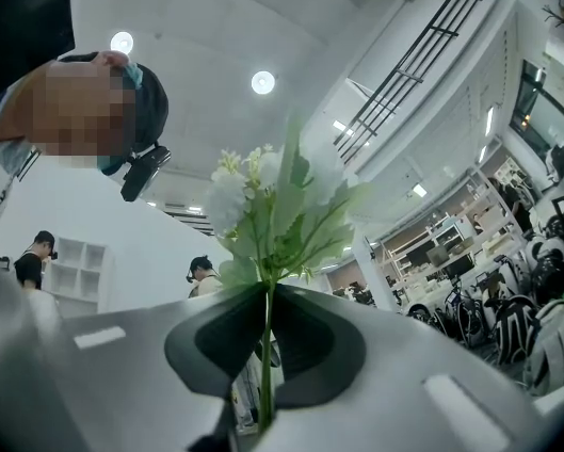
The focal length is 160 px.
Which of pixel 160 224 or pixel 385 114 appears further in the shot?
pixel 385 114

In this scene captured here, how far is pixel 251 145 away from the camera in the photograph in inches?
195.54

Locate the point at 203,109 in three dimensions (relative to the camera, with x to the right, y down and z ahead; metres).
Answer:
(-2.301, -3.362, 3.639)

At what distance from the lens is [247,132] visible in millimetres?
4562

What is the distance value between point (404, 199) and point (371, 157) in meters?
2.306

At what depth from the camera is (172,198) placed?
598.9cm

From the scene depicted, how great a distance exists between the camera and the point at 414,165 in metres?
2.489

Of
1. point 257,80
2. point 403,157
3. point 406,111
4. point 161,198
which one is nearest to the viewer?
point 406,111

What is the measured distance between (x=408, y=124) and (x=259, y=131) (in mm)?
4196

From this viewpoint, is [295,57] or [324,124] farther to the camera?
[324,124]

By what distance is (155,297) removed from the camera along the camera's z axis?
1463 mm

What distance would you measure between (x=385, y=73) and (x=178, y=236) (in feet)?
15.532

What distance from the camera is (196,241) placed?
223.1 centimetres

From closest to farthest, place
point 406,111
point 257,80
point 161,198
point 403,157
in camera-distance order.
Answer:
1. point 406,111
2. point 403,157
3. point 257,80
4. point 161,198

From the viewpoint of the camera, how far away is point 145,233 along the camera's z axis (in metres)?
1.712

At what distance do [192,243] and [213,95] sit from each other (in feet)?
13.550

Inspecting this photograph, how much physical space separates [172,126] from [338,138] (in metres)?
4.852

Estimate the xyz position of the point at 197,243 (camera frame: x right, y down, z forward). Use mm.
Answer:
(-1242, 284, 2223)

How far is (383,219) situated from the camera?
14.377 ft

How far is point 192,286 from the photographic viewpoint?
6.039 feet

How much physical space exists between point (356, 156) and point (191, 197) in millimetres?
6340

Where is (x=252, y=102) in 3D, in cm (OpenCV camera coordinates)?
(-83.9, -352.7, 378.1)

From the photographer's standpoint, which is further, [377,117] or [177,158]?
[177,158]
